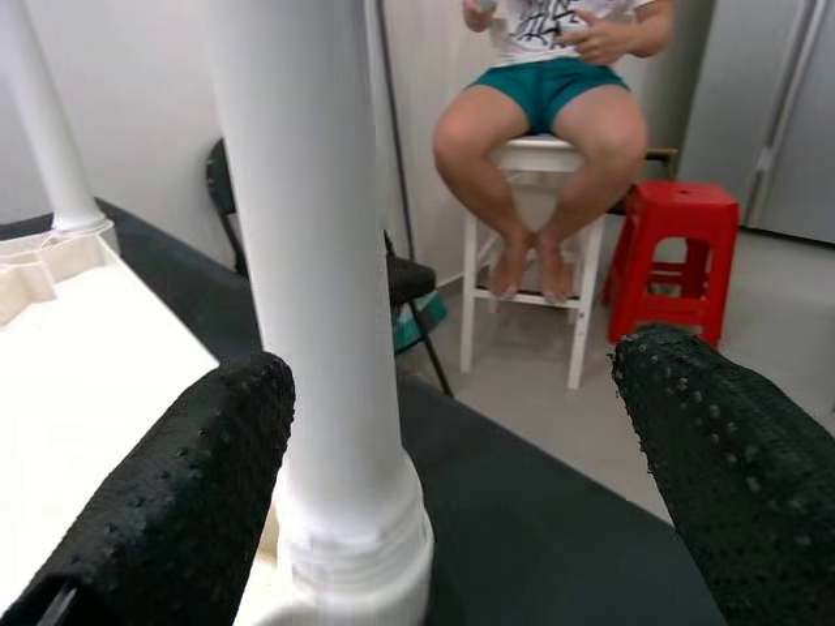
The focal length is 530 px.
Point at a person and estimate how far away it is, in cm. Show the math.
Position in the image: (553, 93)
Edge pixels: (442, 117), (643, 161)
Size in pixels = √((643 − 442)² + (161 − 117)²) = 206 px
Actual size ≈ 40.2 cm
Distance from the camera = focal length × actual size ÷ size in pixels = 530 × 40.2 ÷ 206 = 103.4 cm
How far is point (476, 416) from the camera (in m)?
0.249
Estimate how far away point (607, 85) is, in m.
1.005
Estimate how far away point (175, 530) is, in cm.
5.9
